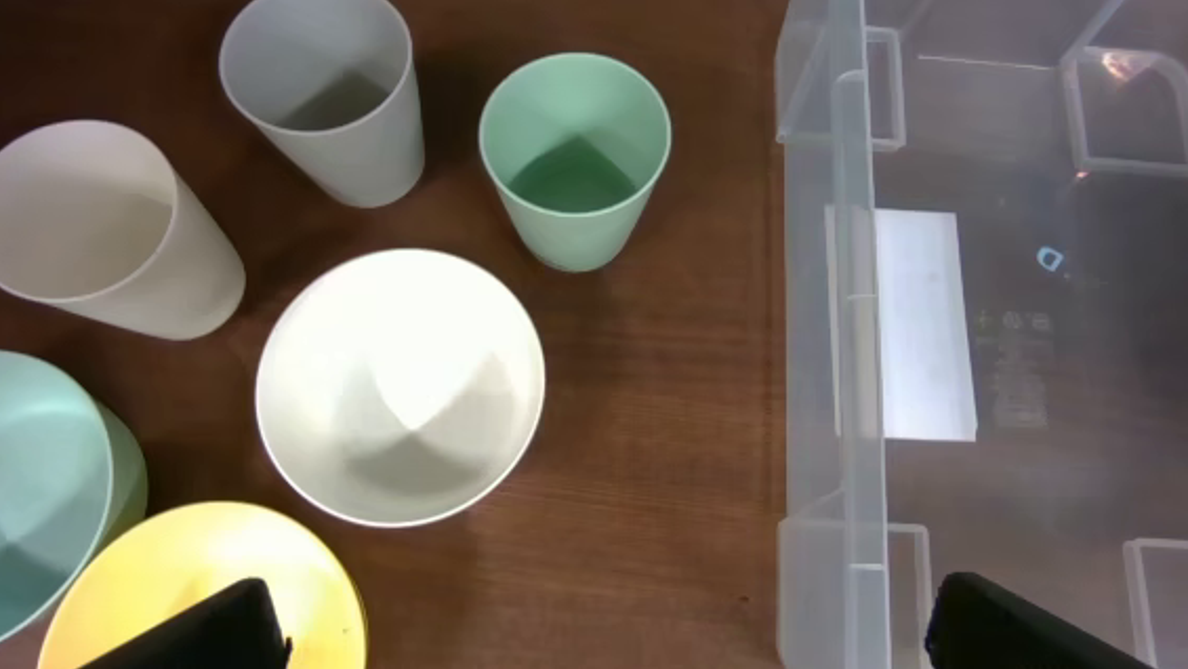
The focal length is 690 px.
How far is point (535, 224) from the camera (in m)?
0.287
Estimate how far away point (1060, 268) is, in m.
0.366
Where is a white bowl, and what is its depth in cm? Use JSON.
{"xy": [404, 369], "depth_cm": 33.1}
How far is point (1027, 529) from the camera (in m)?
0.332
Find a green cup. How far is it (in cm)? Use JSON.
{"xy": [577, 127], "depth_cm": 32.8}
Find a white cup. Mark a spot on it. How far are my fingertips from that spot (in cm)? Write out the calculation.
Where the fingertips would meet: pixel (606, 614), depth ≈ 9.5 cm
White cup: pixel (95, 236), depth ≈ 30.3 cm
Forward = object depth − fingertip depth = 30.3 − 9.5 = 20.8 cm
Right of the fingertips ≈ -23.1 cm
Down from the fingertips ≈ -9.5 cm
Distance = √(forward² + right² + down²) = √(20.8² + (-23.1)² + (-9.5)²) = 32.5 cm
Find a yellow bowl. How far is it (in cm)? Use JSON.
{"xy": [217, 541], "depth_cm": 28.5}
